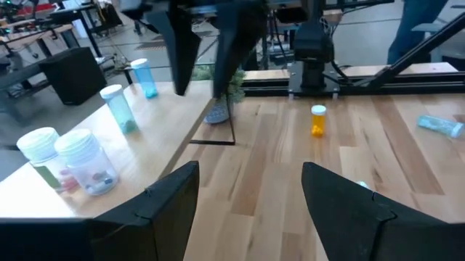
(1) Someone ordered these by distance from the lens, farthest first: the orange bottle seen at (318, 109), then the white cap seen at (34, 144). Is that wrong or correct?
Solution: Correct.
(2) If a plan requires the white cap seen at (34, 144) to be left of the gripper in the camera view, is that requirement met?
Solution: Yes.
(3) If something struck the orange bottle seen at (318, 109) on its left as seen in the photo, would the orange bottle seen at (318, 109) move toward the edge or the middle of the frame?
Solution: The edge.
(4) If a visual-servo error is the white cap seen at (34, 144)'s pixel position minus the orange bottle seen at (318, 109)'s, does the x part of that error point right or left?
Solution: Left.
